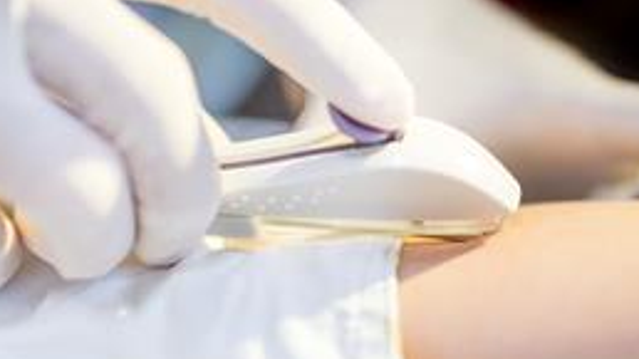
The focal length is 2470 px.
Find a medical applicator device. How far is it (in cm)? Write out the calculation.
Pixel: (370, 181)
Edges: (221, 177), (518, 186)
Apparent span = √((518 − 221)² + (186 − 177)²) = 297 px
Physical span ≈ 6.8 cm
Depth = focal length × physical span ÷ apparent span = 2470 × 6.8 ÷ 297 = 56.6 cm
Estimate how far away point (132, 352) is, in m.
0.540
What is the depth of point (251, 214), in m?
0.570
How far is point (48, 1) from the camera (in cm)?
52.6
